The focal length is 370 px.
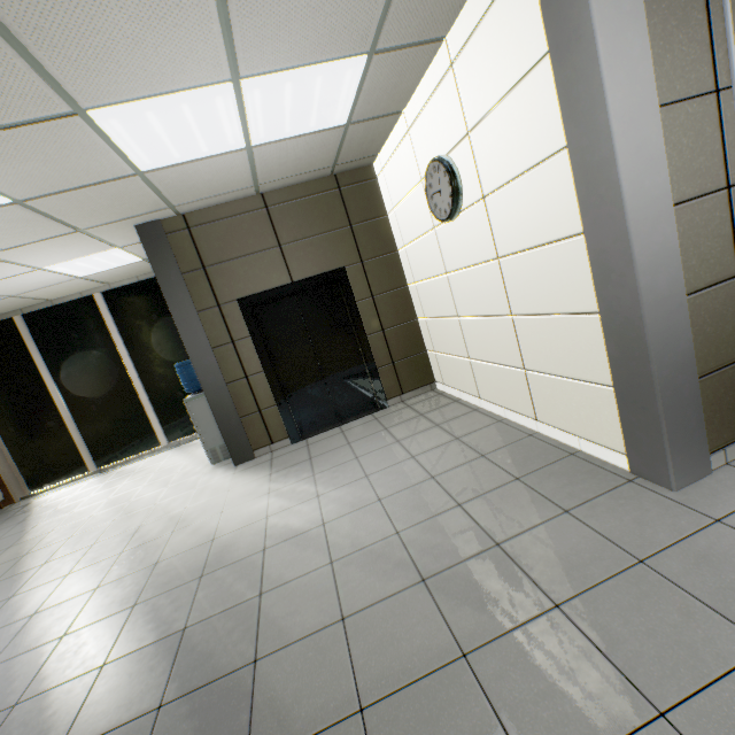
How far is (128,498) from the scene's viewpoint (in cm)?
513

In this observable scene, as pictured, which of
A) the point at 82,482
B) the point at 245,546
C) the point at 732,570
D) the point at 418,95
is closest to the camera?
the point at 732,570

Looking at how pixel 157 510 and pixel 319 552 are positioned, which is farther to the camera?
pixel 157 510

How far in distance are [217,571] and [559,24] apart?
4.09 metres

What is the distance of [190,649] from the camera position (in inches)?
86.3

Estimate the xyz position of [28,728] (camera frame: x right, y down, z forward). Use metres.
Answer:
(-1.86, 1.98, 2.01)

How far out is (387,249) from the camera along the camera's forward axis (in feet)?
17.0

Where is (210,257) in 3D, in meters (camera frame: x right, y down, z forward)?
(-2.00, -1.40, 4.70)

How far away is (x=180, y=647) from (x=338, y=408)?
136 inches

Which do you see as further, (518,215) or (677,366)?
(518,215)

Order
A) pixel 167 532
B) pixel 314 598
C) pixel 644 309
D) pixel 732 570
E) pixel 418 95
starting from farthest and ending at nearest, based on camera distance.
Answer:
pixel 167 532 → pixel 418 95 → pixel 314 598 → pixel 644 309 → pixel 732 570

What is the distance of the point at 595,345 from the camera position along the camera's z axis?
2422 millimetres

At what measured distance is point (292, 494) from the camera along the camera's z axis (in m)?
3.71

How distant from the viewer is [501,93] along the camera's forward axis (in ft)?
8.04

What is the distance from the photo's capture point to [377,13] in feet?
7.56

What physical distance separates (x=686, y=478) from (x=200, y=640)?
3092mm

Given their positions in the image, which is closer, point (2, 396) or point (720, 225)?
point (720, 225)

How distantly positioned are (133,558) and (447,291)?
4165 millimetres

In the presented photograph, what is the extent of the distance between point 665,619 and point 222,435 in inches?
185

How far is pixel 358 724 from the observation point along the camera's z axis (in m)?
1.53

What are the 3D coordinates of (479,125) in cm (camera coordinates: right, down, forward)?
(84, -181, 276)

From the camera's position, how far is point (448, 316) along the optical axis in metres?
4.39

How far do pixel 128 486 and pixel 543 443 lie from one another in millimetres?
5929
